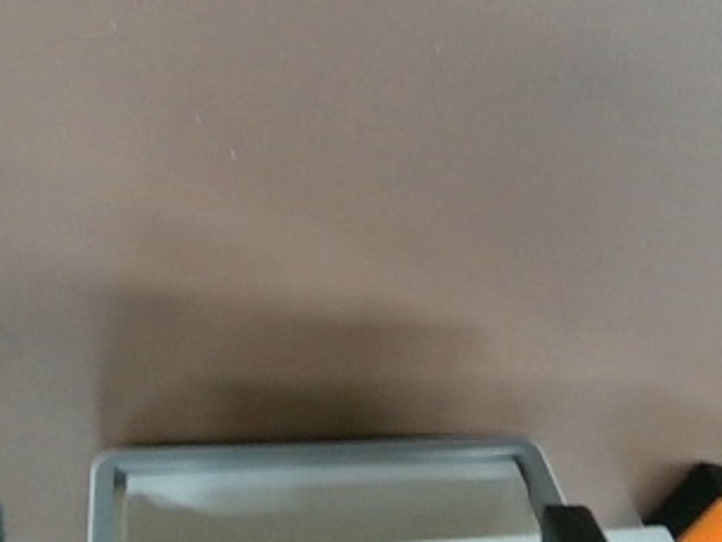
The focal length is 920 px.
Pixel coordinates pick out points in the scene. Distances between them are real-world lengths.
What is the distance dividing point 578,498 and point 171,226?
0.379m

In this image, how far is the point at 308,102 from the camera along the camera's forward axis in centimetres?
42.6

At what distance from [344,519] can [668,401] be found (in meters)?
0.226

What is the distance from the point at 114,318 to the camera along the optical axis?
0.496 metres

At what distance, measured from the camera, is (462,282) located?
517 millimetres

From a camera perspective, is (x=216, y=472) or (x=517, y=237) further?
(x=216, y=472)

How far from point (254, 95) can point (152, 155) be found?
5.8cm

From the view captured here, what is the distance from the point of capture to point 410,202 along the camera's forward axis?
47.4cm

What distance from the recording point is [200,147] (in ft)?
1.422

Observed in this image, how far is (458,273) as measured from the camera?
0.512 m

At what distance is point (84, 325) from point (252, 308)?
0.091 m

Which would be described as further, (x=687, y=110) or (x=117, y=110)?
(x=687, y=110)

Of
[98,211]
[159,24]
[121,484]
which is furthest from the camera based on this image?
[121,484]

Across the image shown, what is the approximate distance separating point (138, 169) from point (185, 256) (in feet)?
0.195

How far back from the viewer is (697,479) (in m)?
0.670

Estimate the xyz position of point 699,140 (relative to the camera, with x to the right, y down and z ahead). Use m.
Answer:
(0.175, -0.068, 0.476)

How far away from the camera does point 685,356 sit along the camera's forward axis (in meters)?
0.588

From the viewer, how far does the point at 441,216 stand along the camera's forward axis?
48.3cm

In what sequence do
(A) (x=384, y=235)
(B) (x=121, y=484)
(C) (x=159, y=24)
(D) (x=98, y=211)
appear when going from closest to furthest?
(C) (x=159, y=24) < (D) (x=98, y=211) < (A) (x=384, y=235) < (B) (x=121, y=484)

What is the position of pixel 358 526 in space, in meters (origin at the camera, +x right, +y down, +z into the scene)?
(-0.002, 0.163, 0.602)

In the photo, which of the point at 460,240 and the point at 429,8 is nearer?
the point at 429,8

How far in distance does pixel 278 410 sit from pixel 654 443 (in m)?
0.266

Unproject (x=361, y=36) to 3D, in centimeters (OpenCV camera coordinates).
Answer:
(0.0, -10.6, 40.8)
